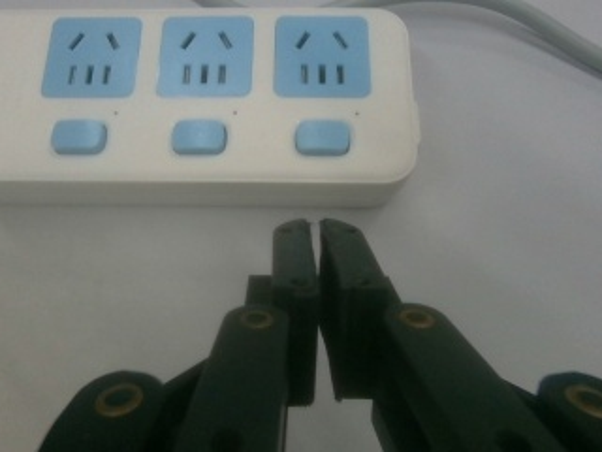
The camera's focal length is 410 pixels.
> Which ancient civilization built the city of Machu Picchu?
The Inca
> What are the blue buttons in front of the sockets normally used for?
Switching the sockets on and off
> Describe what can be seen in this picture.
A white power strip with light blue socket panels and blue switches lies on a pale surface, with a grey cable behind it. Two dark gripper fingers, nearly closed, reach in from the bottom of the view.
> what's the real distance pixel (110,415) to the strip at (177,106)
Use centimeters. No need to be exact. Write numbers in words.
eleven centimetres
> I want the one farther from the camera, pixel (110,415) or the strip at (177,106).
the strip at (177,106)
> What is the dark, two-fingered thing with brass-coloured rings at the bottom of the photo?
It is a gripper, with its two fingers nearly closed.
